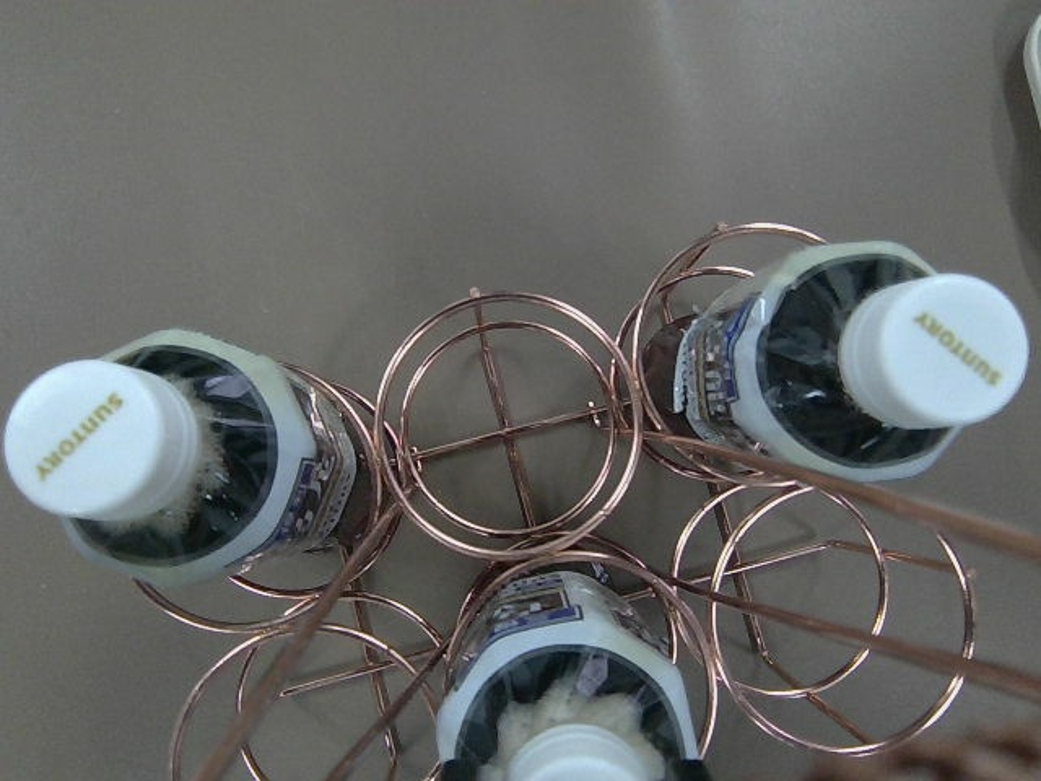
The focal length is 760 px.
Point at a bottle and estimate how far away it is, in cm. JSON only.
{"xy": [189, 459], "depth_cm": 15.6}
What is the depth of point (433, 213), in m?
0.36
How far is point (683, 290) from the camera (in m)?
0.36
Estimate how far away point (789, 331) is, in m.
0.17
